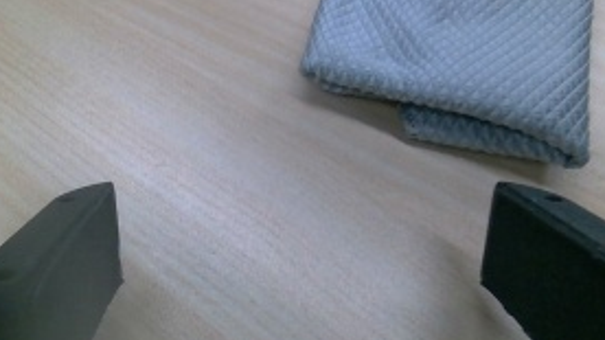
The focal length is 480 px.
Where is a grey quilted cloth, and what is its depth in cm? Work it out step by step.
Location: (450, 34)
Opposite edges: (313, 31), (589, 41)
Size in pixels = √((589 - 313)² + (41 - 31)²) = 276 px
Physical size ≈ 7.2 cm
Depth = focal length × physical size / size in pixels = 480 × 7.2 / 276 = 12.5 cm
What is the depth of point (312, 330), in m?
0.10
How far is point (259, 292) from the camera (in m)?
0.11
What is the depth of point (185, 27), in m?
0.15
